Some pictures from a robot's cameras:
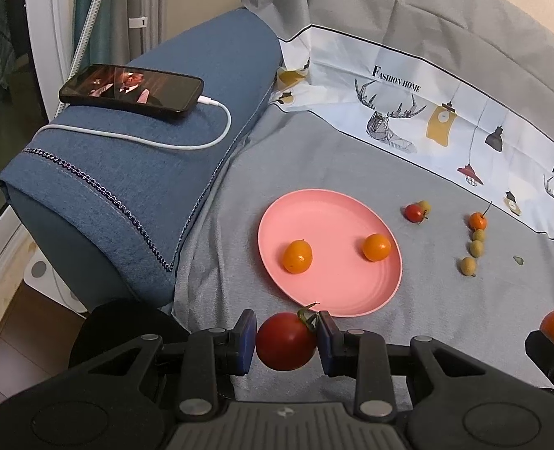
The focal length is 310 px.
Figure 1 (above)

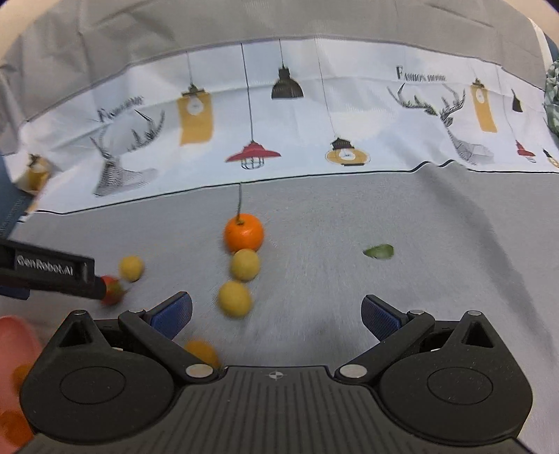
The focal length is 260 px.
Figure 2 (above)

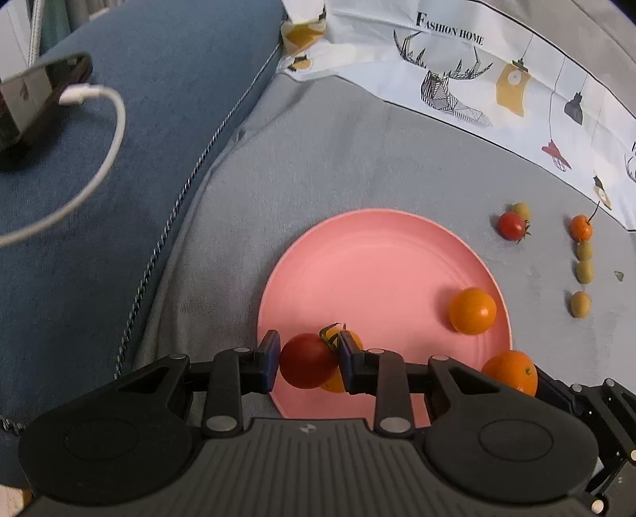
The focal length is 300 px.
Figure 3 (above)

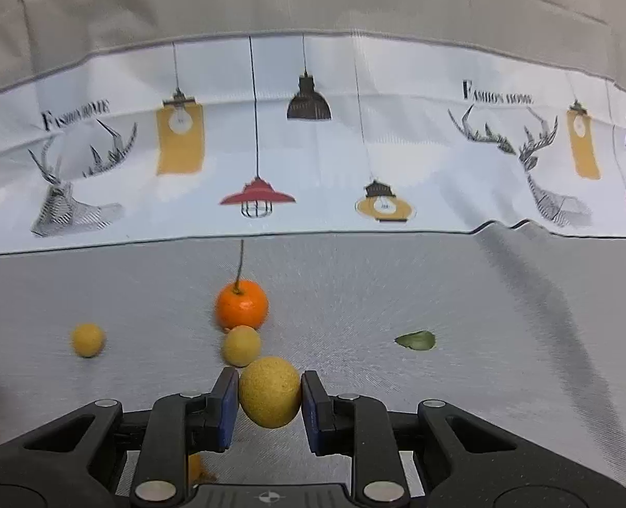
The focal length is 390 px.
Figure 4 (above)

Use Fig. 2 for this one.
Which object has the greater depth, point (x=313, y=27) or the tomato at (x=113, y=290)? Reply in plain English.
It's point (x=313, y=27).
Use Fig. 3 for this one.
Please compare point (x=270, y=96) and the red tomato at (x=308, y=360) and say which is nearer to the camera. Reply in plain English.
That's the red tomato at (x=308, y=360).
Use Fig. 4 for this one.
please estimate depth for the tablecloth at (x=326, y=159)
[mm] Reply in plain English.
Estimated at 465 millimeters.
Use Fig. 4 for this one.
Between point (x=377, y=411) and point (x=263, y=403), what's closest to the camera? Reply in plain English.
Pretty sure it's point (x=377, y=411).
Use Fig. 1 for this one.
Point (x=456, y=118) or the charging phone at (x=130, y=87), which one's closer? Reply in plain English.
The closer one is the charging phone at (x=130, y=87).
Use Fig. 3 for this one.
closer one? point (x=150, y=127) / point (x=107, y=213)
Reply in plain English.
Point (x=107, y=213) is closest.
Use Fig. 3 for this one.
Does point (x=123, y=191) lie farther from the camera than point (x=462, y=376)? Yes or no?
Yes
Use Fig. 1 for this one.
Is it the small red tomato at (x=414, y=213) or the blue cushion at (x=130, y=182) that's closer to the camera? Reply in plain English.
The blue cushion, I think.
